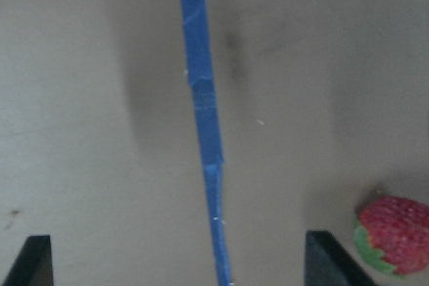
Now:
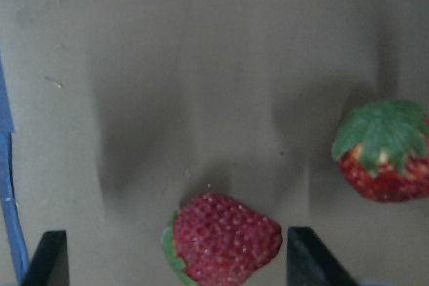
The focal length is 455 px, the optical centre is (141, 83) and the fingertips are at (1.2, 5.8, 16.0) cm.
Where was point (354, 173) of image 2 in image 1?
out of view
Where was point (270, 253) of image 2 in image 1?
out of view
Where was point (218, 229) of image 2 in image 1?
[410, 222]
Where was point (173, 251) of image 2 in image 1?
[368, 245]
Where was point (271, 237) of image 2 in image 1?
out of view
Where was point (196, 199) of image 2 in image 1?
[379, 202]
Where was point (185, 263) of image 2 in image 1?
[384, 252]
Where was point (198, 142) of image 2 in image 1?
[370, 158]
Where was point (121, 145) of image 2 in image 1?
[309, 168]
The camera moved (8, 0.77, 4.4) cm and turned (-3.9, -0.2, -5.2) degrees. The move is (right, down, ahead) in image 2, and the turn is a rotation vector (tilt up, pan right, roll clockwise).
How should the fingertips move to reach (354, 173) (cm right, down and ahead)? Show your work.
In image 1: out of view, so can't triangulate
Depth ≈ 14.1 cm
Right of the camera = (x − centre x) × depth ÷ focal length = (354 − 141) × 14.1 ÷ 455 = 6.6 cm
Down from the camera = (y − centre y) × depth ÷ focal length = (173 − 83) × 14.1 ÷ 455 = 2.8 cm
Offset = (right, down, depth) − fingertips = (6.6, 2.8, 14.1) − (1.2, 5.8, 16.0) = (5.4, -3.0, -1.9) cm
Between the fingers? no
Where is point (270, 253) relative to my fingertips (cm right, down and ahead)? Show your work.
In image 1: out of view, so can't triangulate
Depth ≈ 14.3 cm
Right of the camera = (x − centre x) × depth ÷ focal length = (270 − 141) × 14.3 ÷ 455 = 4.1 cm
Down from the camera = (y − centre y) × depth ÷ focal length = (253 − 83) × 14.3 ÷ 455 = 5.3 cm
Offset = (right, down, depth) − fingertips = (4.1, 5.3, 14.3) − (1.2, 5.8, 16.0) = (2.9, -0.5, -1.7) cm
Between the fingers? maybe
